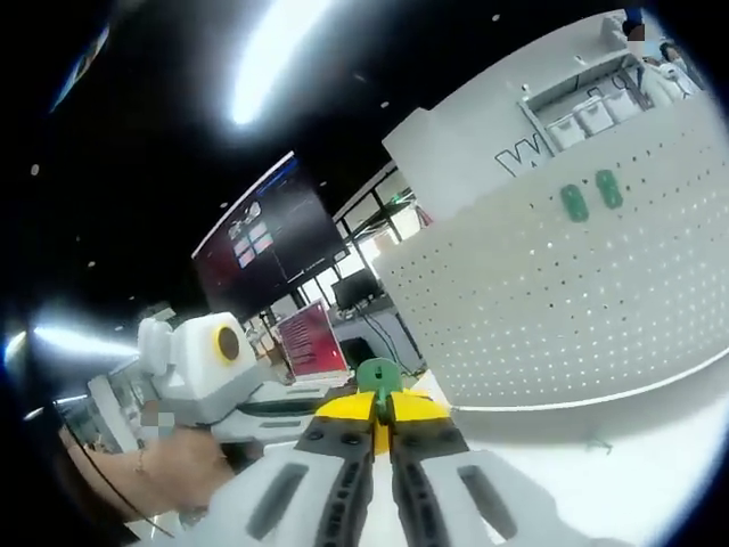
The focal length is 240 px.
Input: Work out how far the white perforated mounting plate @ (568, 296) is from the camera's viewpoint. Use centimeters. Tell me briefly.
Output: The camera sees the white perforated mounting plate @ (568, 296) at a depth of 23.7 centimeters.
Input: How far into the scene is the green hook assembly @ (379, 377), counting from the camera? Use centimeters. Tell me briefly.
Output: From where the picture was taken, the green hook assembly @ (379, 377) is about 13.7 centimeters away.
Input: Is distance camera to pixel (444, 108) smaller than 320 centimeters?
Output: yep
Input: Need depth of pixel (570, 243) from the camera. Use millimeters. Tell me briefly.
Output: The z-distance from the camera to pixel (570, 243) is 216 millimeters.
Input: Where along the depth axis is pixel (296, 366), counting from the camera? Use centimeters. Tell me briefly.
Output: Pixel (296, 366) has a depth from the camera of 85.2 centimeters.
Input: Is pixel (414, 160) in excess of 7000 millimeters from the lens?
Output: nope
